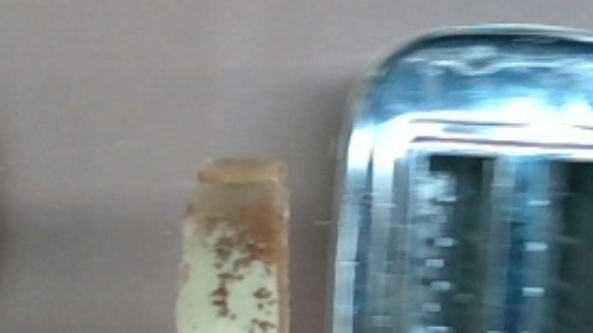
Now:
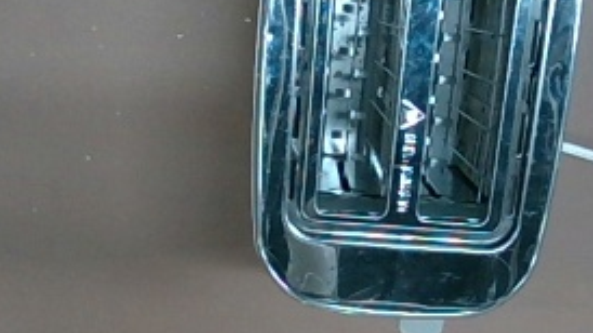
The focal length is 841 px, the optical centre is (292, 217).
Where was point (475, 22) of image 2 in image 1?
[568, 230]
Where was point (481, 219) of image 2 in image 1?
out of view
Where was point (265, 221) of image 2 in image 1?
out of view
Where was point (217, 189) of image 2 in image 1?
out of view
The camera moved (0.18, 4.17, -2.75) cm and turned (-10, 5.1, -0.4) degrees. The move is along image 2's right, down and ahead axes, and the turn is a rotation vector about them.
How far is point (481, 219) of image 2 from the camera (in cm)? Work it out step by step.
In image 1: out of view, so can't triangulate
Estimated depth ≈ 43.8 cm
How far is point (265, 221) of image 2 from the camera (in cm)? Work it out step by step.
In image 1: out of view, so can't triangulate
Estimated depth ≈ 43.2 cm
